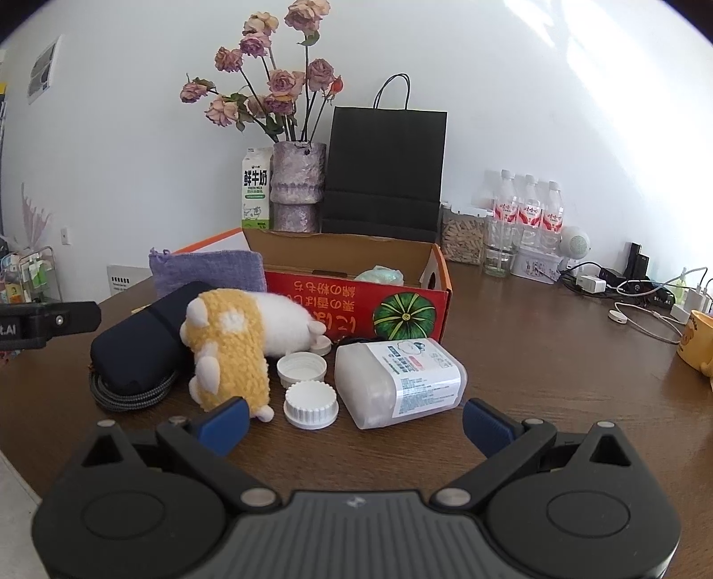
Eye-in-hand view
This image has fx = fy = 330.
The brown counter seen at (535, 356) lies at roughly thirty-four centimetres from the camera.
The surface at (130, 428) lies at roughly twenty centimetres from the camera.
The estimated depth of the red cardboard box seen at (357, 285) from the camera is thirty centimetres.
Looking at the surface at (329, 168) and the plush toy seen at (232, 343), what sits nearer the lens is the plush toy seen at (232, 343).
The extra depth of the surface at (491, 140) over the surface at (598, 332) is twenty-four centimetres.
The surface at (294, 126) lies at roughly sixty-two centimetres from the camera.
The depth of the surface at (588, 236) is sixty-eight centimetres.
The surface at (473, 204) lies at roughly seventy-three centimetres from the camera.
